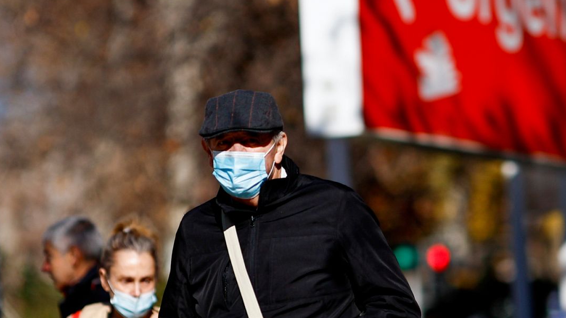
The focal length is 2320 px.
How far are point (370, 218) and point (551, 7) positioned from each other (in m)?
13.8

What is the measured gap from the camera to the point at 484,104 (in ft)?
59.3

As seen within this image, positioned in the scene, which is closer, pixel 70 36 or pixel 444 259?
pixel 70 36

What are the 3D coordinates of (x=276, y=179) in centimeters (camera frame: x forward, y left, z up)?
(692, 2, -6)

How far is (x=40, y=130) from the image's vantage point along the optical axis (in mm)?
37713

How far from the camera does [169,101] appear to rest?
32.3m

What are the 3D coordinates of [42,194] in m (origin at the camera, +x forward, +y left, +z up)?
(49.78, 5.16, -0.76)

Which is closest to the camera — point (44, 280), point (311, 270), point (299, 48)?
point (311, 270)

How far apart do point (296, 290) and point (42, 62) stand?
96.8 feet

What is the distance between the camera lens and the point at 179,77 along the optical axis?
31.0m

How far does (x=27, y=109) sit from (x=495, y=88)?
20.5 m

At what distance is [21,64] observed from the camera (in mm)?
35880

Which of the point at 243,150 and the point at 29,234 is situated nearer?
the point at 243,150

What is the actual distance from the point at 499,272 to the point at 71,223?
67.9 m

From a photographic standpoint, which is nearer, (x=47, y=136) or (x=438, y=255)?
(x=47, y=136)

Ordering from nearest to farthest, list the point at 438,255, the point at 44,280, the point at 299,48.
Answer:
the point at 44,280
the point at 299,48
the point at 438,255

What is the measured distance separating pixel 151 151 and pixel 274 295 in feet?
96.1

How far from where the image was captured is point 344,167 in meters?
18.2

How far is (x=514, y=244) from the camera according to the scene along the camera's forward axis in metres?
23.9

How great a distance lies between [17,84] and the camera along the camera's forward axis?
37098 millimetres

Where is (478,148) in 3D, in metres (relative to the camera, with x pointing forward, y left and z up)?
(17.83, -1.51, 0.08)

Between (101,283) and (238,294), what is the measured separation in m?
2.23

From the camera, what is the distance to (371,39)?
49.8 feet
